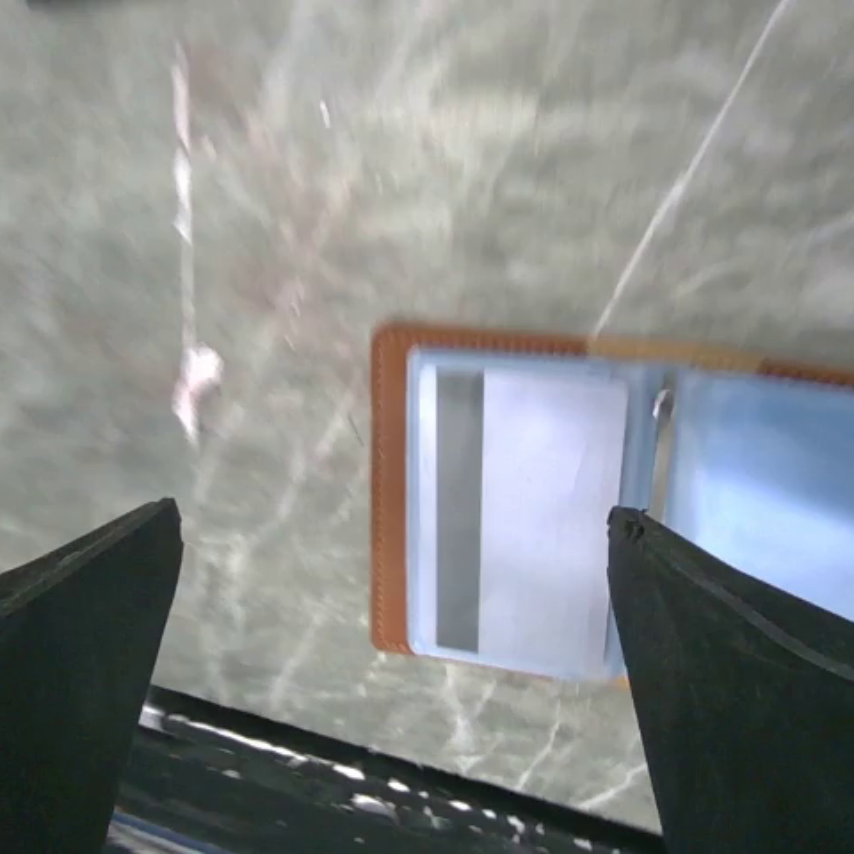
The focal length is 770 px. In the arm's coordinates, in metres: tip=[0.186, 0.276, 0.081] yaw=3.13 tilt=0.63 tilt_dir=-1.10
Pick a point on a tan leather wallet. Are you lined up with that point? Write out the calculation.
Tan leather wallet: pixel (851, 479)
Where the gripper would land, going straight down: (476, 417)
Offset right in the image: about 0.093 m
Offset up in the image: about -0.006 m
Image right, in the arm's axes = (cos(yaw), sin(yaw)) = (cos(3.13), sin(3.13)) = (-1.000, 0.012)
Image up, in the arm's axes = (-sin(yaw), cos(yaw)) = (-0.012, -1.000)
Move = offset right * image right + offset up * image up = 0.093 * (-1.000, 0.012) + (-0.006) * (-0.012, -1.000) = (-0.093, 0.007) m
New position = tip + move = (0.186, 0.276) + (-0.093, 0.007) = (0.093, 0.283) m
Length of the move = sqrt((-0.093)^2 + 0.007^2) = 0.093 m
Lined up (within 0.02 m)? 0.093 >= 0.02, so no
